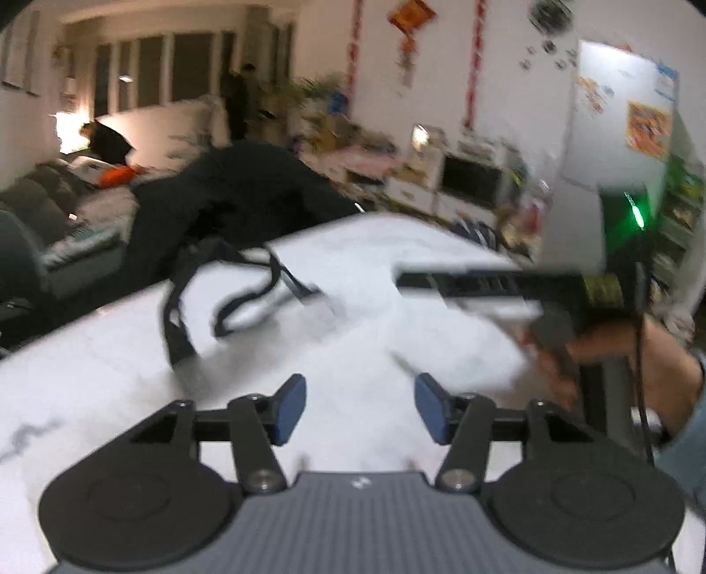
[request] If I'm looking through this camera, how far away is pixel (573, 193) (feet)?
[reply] 4.3 ft
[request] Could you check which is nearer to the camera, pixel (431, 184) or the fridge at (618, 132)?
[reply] the fridge at (618, 132)
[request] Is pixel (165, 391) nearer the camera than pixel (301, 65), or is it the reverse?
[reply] pixel (165, 391)
